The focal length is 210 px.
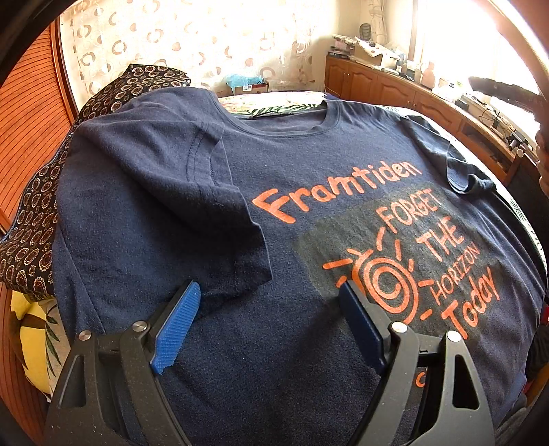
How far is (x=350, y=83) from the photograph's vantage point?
57.06 inches

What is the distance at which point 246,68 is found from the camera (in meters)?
1.468

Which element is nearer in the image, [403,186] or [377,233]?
[377,233]

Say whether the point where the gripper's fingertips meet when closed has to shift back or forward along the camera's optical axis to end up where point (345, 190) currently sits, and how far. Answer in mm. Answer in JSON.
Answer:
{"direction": "forward", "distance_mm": 37}

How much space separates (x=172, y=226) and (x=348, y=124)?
0.853 ft

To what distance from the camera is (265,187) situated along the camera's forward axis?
0.165 meters

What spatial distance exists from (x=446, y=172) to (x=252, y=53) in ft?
6.327

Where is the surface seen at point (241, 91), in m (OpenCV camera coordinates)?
(-0.231, -1.144, 1.465)

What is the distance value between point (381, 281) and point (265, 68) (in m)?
2.044

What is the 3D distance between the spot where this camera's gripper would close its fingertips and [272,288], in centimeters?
1.5

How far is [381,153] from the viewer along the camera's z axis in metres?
0.211

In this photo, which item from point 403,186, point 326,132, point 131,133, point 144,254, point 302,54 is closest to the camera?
point 144,254

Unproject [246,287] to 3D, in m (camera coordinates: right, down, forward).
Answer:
(-0.013, 0.031, 0.114)

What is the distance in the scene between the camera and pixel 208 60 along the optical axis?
1313 mm

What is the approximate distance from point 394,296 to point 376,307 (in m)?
0.040

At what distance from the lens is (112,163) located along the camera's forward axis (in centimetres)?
10.1

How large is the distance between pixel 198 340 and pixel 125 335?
0.044 m

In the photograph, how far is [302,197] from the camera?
161mm

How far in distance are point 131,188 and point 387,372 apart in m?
0.143

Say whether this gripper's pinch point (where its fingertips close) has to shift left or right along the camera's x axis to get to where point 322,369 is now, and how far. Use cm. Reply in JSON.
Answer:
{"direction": "right", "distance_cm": 2.6}

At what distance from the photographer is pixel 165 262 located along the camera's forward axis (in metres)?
0.103

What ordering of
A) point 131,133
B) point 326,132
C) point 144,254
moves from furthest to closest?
point 326,132 > point 131,133 > point 144,254

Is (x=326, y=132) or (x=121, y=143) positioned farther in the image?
(x=326, y=132)

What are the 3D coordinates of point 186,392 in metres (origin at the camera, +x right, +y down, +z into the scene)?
(-0.042, 0.081, 0.078)

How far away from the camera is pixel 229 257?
11.8cm

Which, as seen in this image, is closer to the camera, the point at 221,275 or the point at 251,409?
the point at 251,409

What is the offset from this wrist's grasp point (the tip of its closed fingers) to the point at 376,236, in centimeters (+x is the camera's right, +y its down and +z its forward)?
(7.7, -3.1, 0.8)
